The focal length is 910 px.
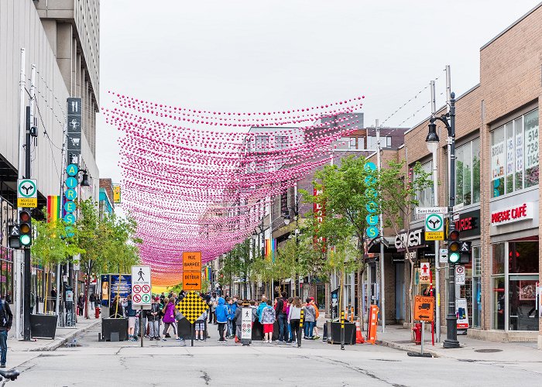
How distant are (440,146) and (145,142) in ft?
43.9

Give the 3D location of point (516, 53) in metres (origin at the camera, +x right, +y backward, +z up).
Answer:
(8.26, -30.73, 4.72)

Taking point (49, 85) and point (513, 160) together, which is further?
point (49, 85)

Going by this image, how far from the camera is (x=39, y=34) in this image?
4428cm

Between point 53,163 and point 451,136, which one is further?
point 53,163

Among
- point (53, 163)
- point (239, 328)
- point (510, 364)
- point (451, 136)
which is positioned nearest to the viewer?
point (510, 364)

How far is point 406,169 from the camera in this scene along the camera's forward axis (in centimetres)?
4525

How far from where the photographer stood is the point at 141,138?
3306cm

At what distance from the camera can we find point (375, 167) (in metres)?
42.5

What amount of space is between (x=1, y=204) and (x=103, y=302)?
25.7 feet

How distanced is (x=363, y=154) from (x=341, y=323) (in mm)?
46102

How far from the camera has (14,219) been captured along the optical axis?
44.2 m

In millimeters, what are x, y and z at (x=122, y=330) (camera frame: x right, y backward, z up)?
(-5627, -34719, -5186)

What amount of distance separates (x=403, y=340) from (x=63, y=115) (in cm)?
3019

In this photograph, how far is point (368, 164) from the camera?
143ft

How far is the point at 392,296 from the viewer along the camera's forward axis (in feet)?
165

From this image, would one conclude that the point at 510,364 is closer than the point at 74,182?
Yes

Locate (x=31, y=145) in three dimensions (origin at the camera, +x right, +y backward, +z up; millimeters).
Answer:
(-10837, -41375, 2188)

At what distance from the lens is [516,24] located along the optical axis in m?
31.0

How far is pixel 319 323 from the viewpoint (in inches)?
2103

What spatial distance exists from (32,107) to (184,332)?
971 cm

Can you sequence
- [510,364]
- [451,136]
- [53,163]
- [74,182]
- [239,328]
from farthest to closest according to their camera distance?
1. [53,163]
2. [74,182]
3. [239,328]
4. [451,136]
5. [510,364]

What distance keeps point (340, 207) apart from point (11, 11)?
15.8m
